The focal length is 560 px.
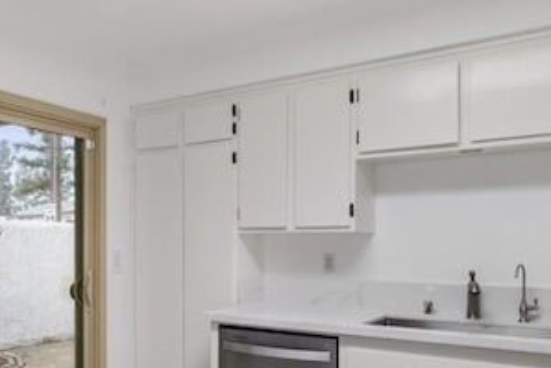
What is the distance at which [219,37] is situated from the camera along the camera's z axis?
3.35m

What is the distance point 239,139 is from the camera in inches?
133

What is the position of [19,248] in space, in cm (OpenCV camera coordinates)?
(-146, 36, 299)

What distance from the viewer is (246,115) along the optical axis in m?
3.37

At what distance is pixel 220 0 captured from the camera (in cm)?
287

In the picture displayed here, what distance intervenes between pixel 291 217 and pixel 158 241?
3.09 ft

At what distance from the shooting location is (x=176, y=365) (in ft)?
11.2

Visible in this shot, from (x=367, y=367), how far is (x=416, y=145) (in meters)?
1.10

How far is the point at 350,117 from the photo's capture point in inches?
122

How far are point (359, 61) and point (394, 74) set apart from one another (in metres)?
0.19

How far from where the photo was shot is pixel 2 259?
2.86 metres

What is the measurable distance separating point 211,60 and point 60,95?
92 cm

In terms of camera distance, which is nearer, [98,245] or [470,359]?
[470,359]

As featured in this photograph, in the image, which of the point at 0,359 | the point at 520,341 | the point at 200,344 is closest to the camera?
the point at 520,341

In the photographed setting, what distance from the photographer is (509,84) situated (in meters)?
2.77

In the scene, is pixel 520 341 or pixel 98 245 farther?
pixel 98 245

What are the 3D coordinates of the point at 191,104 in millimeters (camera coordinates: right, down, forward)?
(-540, -486, 3555)

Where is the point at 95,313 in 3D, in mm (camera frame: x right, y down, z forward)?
(-1138, 814, 3338)

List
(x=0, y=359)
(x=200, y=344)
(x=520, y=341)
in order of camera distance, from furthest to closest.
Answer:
(x=200, y=344) → (x=0, y=359) → (x=520, y=341)

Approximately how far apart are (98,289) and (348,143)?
5.70ft

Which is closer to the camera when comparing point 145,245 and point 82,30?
point 82,30

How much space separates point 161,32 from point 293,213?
1253 mm

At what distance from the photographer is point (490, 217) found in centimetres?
306
